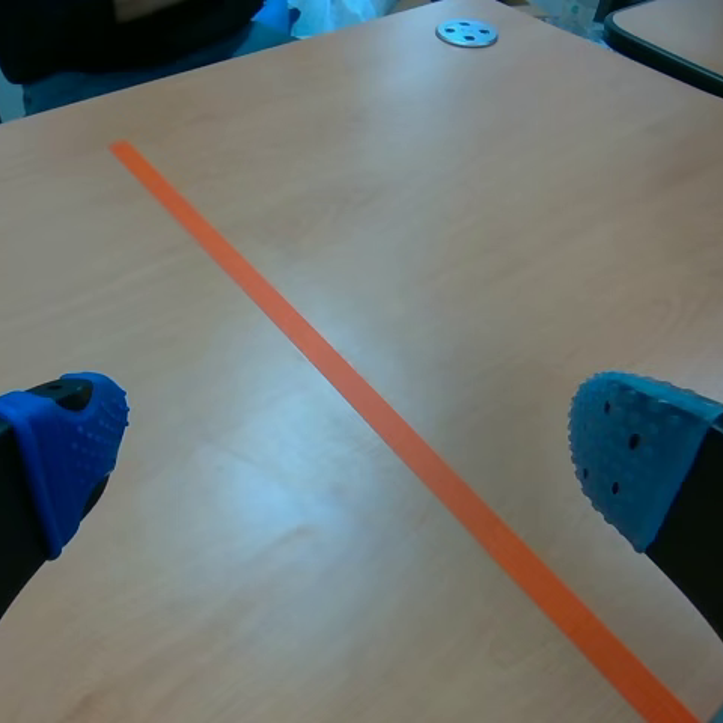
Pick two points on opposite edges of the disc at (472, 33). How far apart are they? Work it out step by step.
Physical size ≈ 8.0 cm
Opposite edges: (436, 33), (497, 33)
Size in the image = 497 - 436 = 61 px
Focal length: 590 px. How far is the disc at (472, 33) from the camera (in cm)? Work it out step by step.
Distance = focal length * physical size / size in the image = 590 * 8.0 / 61 = 77.4 cm
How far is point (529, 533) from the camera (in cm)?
32.3
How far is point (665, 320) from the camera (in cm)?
43.1
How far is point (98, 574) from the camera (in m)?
0.303
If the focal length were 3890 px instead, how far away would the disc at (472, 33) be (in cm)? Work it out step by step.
Distance = focal length * physical size / size in the image = 3890 * 8.0 / 61 = 510.2 cm
